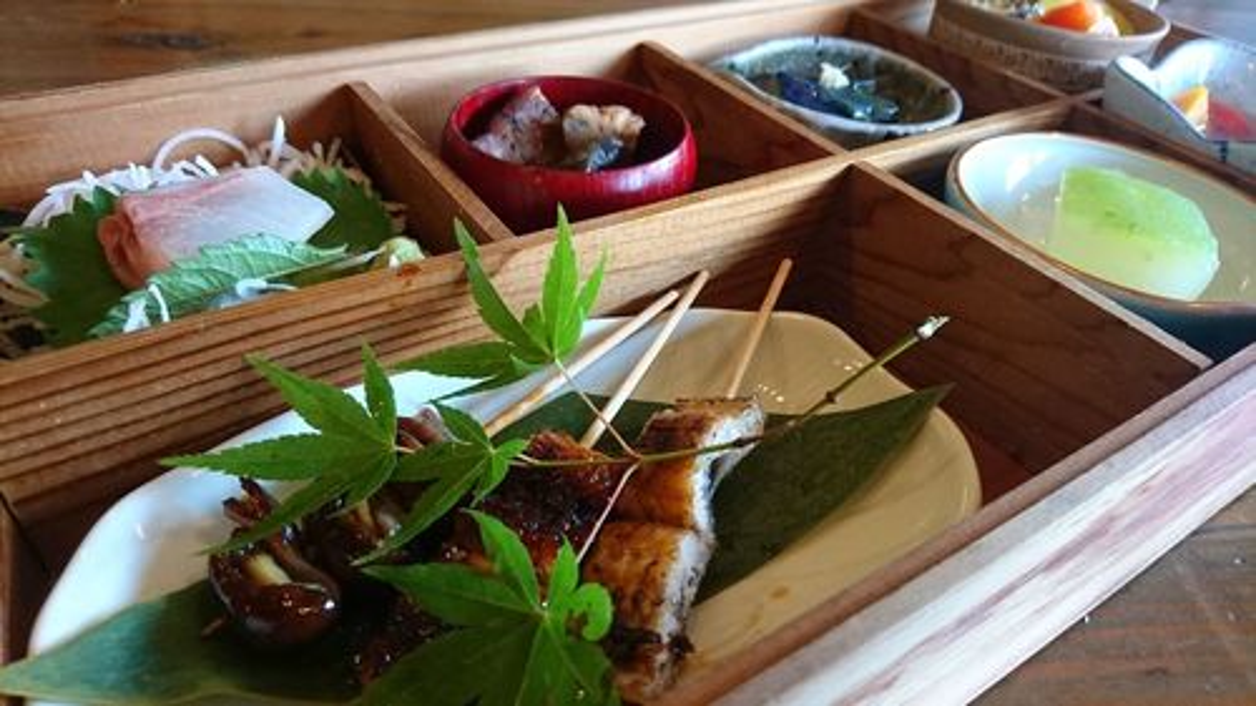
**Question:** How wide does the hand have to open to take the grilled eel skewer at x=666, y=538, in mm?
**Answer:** Best guess: 23 mm.

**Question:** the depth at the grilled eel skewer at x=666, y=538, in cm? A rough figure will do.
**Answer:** That's 27 cm.

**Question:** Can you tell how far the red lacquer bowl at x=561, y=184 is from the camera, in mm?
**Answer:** Roughly 337 mm.

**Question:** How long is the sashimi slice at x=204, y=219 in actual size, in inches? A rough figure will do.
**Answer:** About 2 in, I think.

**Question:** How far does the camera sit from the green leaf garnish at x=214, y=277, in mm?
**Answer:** 303 mm from the camera.

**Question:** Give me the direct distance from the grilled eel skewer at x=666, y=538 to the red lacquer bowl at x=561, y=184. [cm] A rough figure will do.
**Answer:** That's roughly 11 cm.

